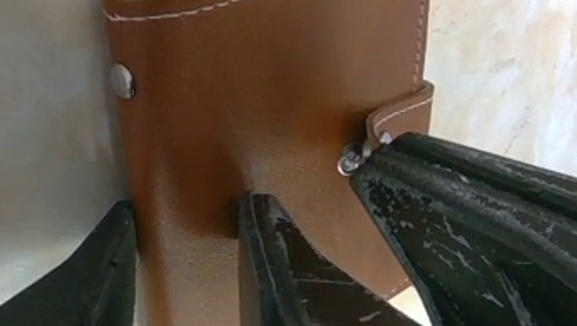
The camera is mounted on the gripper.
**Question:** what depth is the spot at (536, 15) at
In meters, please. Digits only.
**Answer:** 0.25

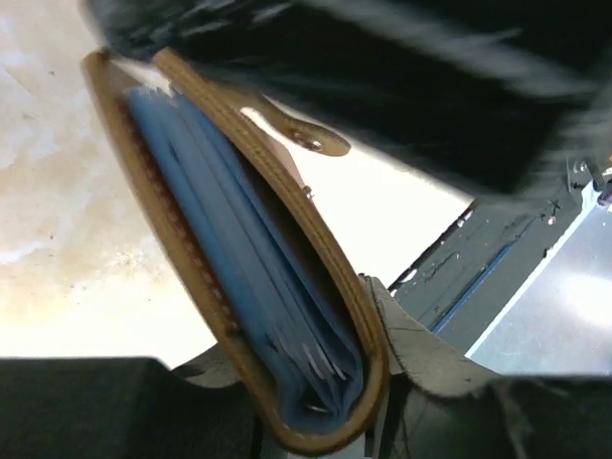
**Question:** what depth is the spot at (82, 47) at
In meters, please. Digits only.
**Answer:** 0.16

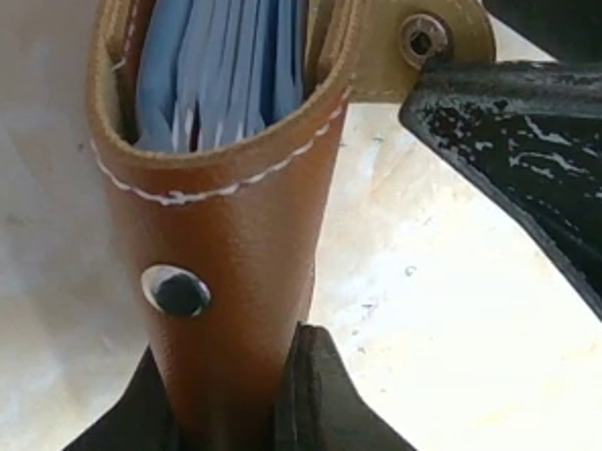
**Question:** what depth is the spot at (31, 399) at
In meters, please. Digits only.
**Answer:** 0.17

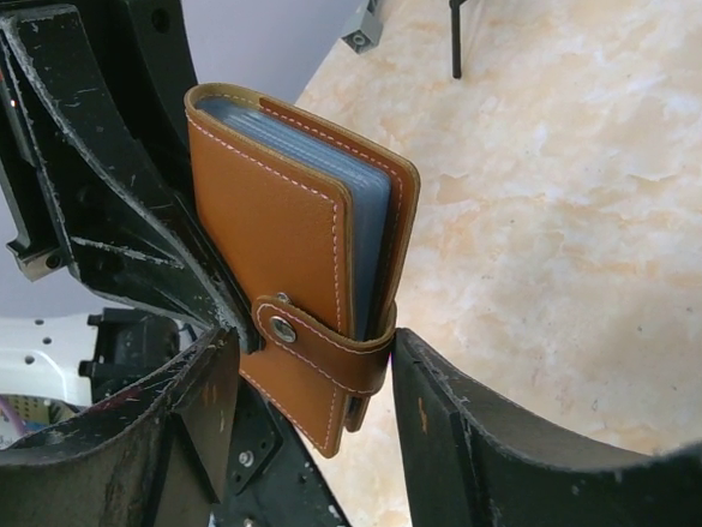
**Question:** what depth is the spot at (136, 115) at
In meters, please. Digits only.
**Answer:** 0.18

